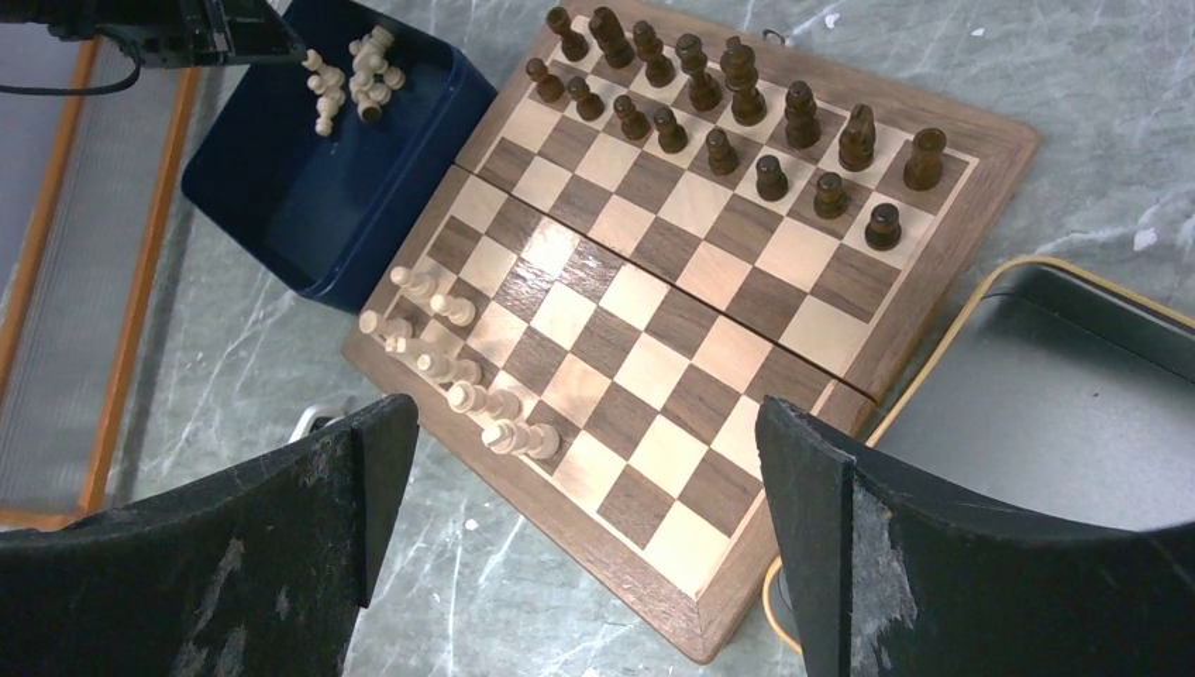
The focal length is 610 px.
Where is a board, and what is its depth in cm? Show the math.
Position in the image: (633, 367)
Endpoints: (523, 511), (665, 281)
Size in the image = √((665 - 523)² + (511 - 281)²) = 270 px
Real size ≈ 14.2 cm
Depth = focal length · real size / size in the image = 610 · 14.2 / 270 = 32.1 cm
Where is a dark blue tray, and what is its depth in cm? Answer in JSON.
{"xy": [317, 198], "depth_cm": 46.9}
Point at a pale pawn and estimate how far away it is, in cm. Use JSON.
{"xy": [495, 402], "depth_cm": 32.4}
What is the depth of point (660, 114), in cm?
31.8
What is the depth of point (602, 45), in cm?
35.1
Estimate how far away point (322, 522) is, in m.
0.101
